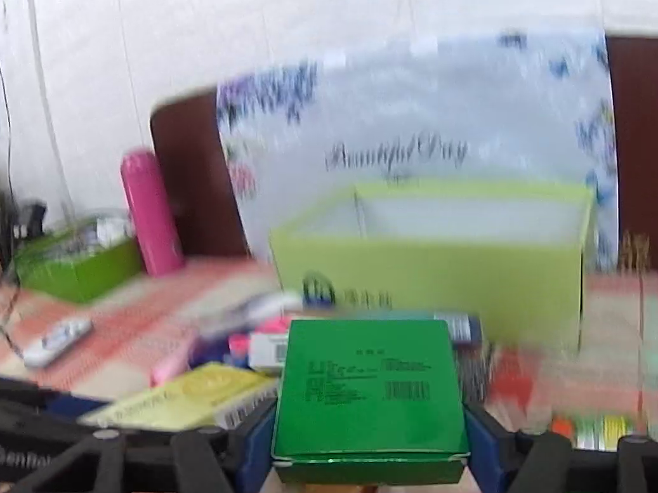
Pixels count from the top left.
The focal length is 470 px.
Would the smaller green box near column 368, row 400 make it through a 3.8 centimeters-wide passage?
nope
For this image, determine the depth of the pink bottle. No need to be exact.
Close to 61 centimeters.
So how far away from us is the smaller green box near column 368, row 400 in this picture? No need to be exact.
It's roughly 13 centimeters from the lens.
